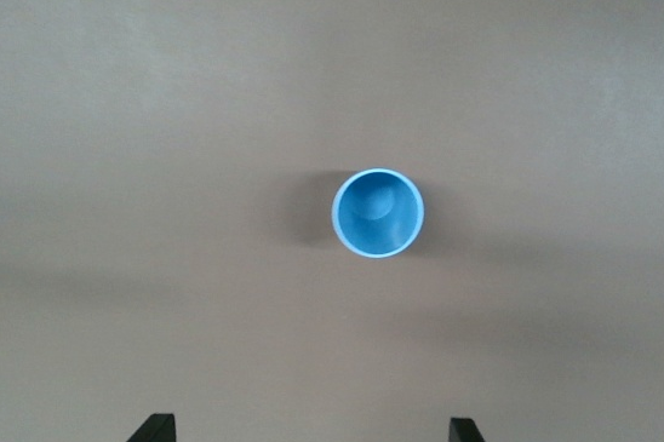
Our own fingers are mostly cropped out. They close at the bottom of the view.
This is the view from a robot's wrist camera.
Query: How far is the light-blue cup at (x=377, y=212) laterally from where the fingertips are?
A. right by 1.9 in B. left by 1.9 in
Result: A.
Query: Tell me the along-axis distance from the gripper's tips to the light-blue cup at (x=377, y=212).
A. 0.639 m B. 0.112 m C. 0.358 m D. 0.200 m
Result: C.
